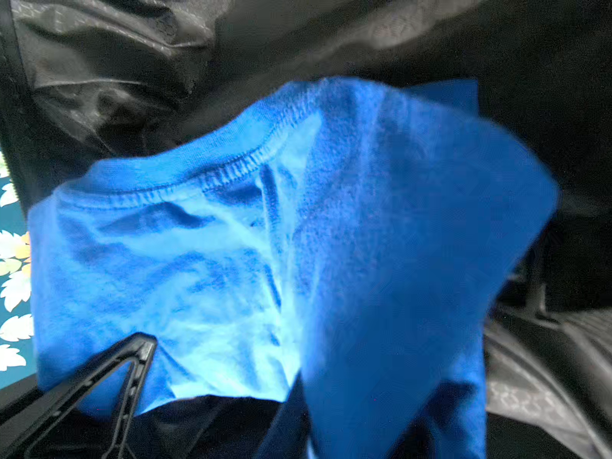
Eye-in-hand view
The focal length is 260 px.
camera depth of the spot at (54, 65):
185mm.
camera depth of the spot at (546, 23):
79mm.
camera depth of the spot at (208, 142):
126mm.
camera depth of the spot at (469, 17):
91mm.
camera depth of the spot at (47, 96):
191mm.
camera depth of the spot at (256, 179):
121mm.
